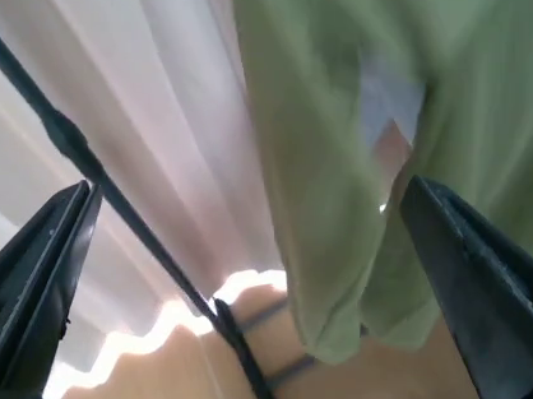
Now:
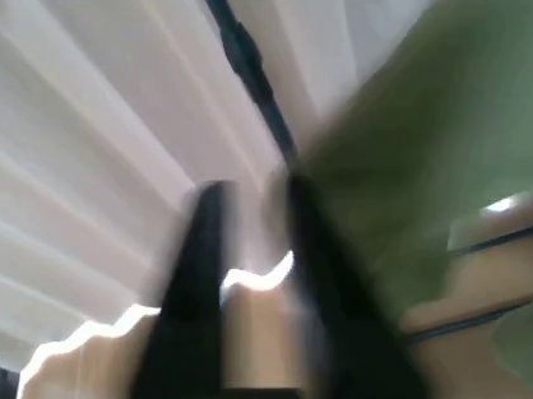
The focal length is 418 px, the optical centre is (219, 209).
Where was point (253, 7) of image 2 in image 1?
[84, 89]
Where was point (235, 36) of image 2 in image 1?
[55, 122]
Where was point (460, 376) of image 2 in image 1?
[332, 398]
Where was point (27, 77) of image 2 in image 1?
out of view
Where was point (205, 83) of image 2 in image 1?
[49, 159]
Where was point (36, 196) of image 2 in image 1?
out of view
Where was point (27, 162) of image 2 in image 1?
out of view
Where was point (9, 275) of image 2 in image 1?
out of view
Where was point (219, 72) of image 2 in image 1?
hidden
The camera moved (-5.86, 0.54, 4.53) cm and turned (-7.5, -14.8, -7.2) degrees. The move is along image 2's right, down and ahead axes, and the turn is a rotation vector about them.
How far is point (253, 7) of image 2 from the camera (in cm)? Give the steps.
In image 1: (84, 89)
Lens distortion: small
Without the rotation = (84, 89) rotated by (7.5, 14.8, 7.2) degrees = (212, 24)
Shift in x = 212 − 253 = -41 px
Pixels from centre = 212 − 219 = -7 px
Depth = (focal length × move right − pixels from centre × move ahead) / shift = (418 × (-5.86) − (-7) × 4.53) / (-41) = (-2449.48 − (-31.71)) / (-41) = -2417.77 / (-41) = 59.0 cm
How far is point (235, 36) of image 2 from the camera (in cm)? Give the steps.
In image 1: (55, 122)
Lens distortion: small
Without the rotation = (55, 122) rotated by (7.5, 14.8, 7.2) degrees = (182, 57)
Shift in x = 182 − 235 = -53 px
Pixels from centre = 182 − 219 = -37 px
Depth = (focal length × move right − pixels from centre × move ahead) / shift = (418 × (-5.86) − (-37) × 4.53) / (-53) = (-2449.48 − (-167.61)) / (-53) = -2281.87 / (-53) = 43.1 cm
